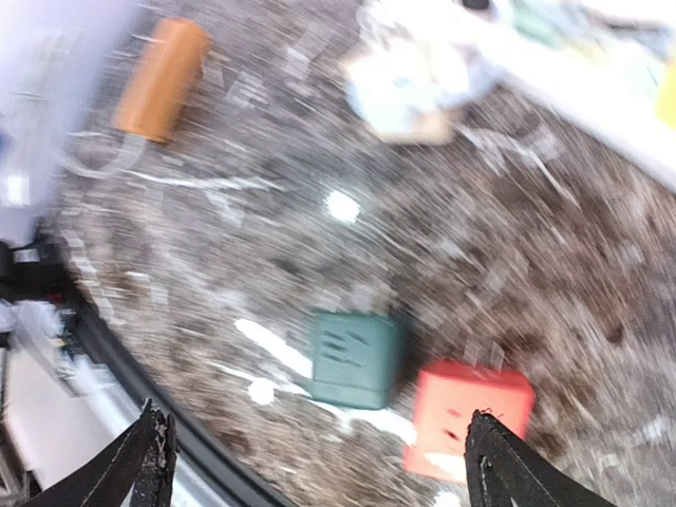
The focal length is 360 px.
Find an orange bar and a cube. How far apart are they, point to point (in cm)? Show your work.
Orange bar: pixel (153, 99), depth ≈ 36.6 cm
Cube: pixel (357, 353), depth ≈ 19.5 cm
Offset in the image plane ≈ 32.3 cm
Depth offset = 36.6 − 19.5 = 17.1 cm
Straight-line distance = √(offset in the image plane² + depth offset²) = √(32.3² + 17.1²) = 36.5 cm
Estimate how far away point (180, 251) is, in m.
0.344
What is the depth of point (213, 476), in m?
0.294
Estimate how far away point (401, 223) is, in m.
0.253
